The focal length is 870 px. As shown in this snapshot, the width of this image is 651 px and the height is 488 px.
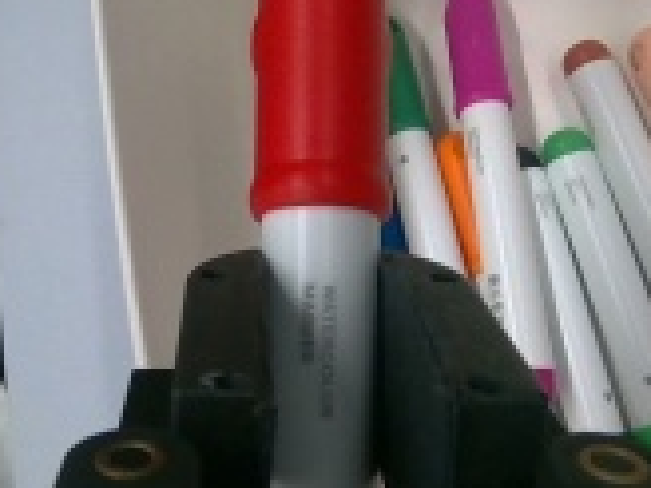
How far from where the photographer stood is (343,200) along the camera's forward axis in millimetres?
105

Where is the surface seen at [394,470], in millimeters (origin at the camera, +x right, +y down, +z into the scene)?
(7, 24, 93)

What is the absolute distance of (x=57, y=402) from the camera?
1.020ft

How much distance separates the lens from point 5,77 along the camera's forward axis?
346 millimetres

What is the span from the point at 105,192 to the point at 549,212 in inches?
6.34

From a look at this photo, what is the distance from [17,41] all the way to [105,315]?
12.5 centimetres

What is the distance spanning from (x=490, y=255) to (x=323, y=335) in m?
0.169

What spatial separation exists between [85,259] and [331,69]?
23.0 centimetres

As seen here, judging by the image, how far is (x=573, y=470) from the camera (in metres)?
0.072

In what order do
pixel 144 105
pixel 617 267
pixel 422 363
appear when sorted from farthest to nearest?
pixel 617 267
pixel 144 105
pixel 422 363

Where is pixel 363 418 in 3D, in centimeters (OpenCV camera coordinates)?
(0.4, 2.0, 9.8)

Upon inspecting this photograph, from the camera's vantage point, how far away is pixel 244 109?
20.9 centimetres

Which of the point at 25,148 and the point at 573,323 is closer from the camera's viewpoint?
the point at 573,323

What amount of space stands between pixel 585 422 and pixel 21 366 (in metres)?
0.200

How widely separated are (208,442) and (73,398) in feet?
0.821

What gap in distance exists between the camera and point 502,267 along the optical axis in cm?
25.7

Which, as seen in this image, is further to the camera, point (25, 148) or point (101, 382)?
point (25, 148)

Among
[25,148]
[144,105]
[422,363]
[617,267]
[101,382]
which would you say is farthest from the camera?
[25,148]

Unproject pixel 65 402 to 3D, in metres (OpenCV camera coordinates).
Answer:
(-0.096, 0.059, 0.310)

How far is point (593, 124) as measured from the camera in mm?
266

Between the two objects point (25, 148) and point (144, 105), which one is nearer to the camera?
point (144, 105)

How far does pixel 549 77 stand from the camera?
278 mm

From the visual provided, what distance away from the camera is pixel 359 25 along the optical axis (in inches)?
4.50
